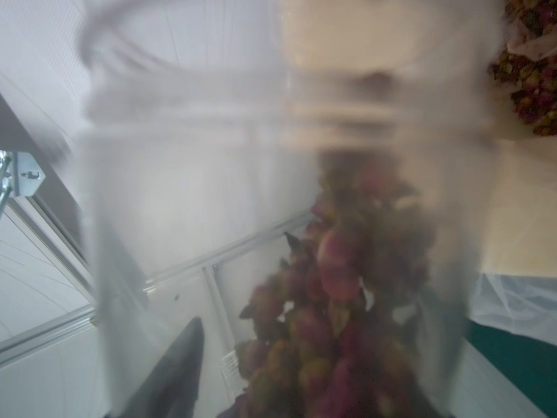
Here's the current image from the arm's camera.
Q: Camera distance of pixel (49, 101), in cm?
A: About 29.0 cm
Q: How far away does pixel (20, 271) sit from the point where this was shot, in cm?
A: About 36.1 cm
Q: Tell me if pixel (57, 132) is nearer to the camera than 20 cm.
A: No
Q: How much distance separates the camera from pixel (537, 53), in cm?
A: About 21.6 cm
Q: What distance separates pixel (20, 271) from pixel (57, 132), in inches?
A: About 8.7 in
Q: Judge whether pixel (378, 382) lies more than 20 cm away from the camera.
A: No
